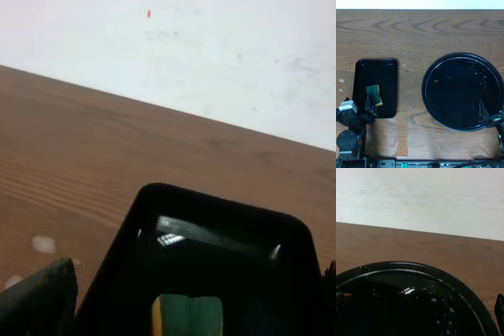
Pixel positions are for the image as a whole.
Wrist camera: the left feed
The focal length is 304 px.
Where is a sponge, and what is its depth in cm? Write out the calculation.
Location: (189, 315)
Edges: (160, 315), (221, 315)
Span in the image = 221 − 160 = 61 px
Actual span ≈ 4.9 cm
Depth = focal length × actual span / span in the image = 304 × 4.9 / 61 = 24.4 cm
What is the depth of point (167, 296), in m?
0.23
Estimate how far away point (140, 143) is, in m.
0.49
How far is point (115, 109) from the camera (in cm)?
57.6
